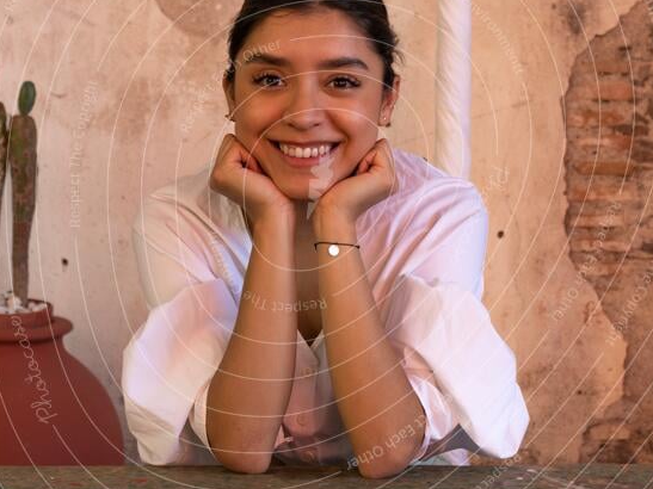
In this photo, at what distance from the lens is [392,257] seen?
101 cm

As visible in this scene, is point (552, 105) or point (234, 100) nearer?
point (234, 100)

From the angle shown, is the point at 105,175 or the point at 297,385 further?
the point at 105,175

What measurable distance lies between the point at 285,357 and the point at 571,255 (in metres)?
0.87

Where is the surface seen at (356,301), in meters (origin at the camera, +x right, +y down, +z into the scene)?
(0.02, 0.04, 0.91)

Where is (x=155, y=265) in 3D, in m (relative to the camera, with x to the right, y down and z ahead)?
(-0.14, 0.02, 0.98)

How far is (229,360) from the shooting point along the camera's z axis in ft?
2.98

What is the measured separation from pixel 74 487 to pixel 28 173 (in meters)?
0.69

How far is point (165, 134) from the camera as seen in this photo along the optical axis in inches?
64.0

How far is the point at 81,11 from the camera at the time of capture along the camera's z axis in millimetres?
1594

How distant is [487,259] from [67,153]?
610 mm

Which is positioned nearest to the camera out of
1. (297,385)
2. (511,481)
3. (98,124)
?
(511,481)

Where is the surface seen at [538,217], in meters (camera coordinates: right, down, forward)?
(0.30, -0.04, 1.69)

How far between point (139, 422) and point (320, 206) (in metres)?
0.22

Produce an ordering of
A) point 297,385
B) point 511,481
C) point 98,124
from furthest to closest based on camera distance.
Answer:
point 98,124, point 297,385, point 511,481

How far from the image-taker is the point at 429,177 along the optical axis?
3.50 feet

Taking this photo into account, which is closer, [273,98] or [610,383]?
[273,98]

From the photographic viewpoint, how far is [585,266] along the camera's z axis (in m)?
1.69

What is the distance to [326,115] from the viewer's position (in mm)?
971

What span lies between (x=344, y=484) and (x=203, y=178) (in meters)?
0.34

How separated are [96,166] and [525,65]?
61cm

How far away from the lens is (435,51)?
5.29 feet

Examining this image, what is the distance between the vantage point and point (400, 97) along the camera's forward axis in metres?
1.62
